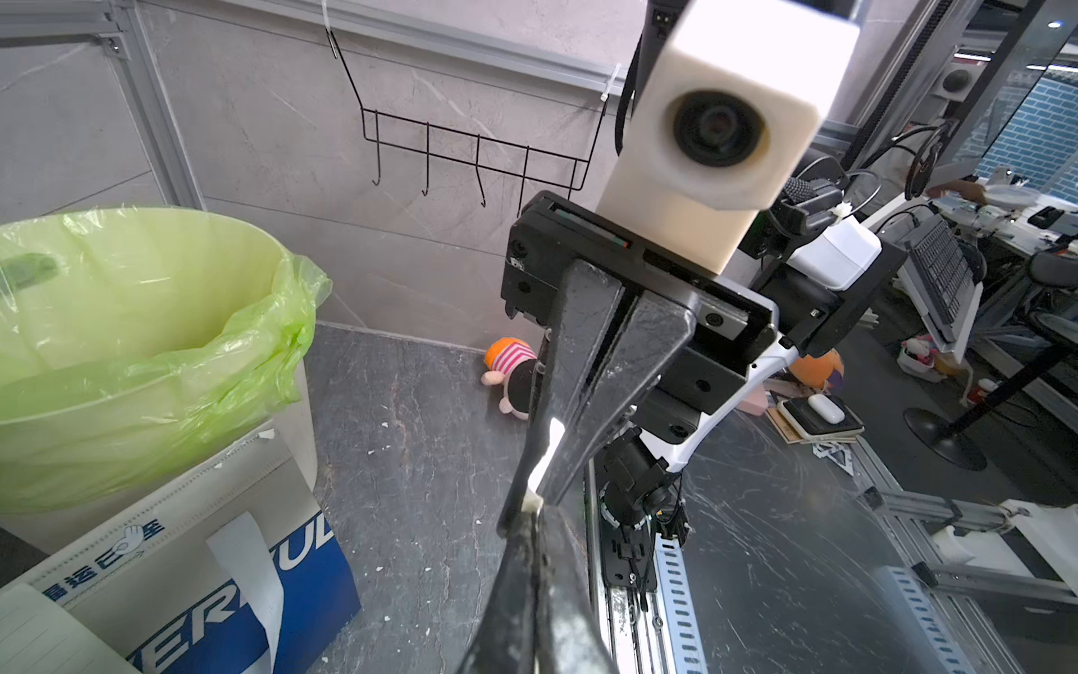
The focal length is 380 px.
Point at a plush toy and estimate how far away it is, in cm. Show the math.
Location: (511, 356)
Edge pixels: (502, 411), (514, 338)
Span in the image = √((514 - 502)² + (411 - 338)²) = 74 px
True span ≈ 13.4 cm
Depth = focal length × true span / span in the image = 380 × 13.4 / 74 = 68.8 cm
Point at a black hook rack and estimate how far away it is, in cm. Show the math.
Location: (365, 110)
Edge pixels: (360, 109), (589, 164)
Span in the image = √((589 - 360)² + (164 - 109)²) = 236 px
True span ≈ 35.6 cm
Depth = focal length × true span / span in the image = 380 × 35.6 / 236 = 57.3 cm
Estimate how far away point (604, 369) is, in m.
0.116
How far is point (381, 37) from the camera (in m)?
0.493
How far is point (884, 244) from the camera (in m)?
0.346
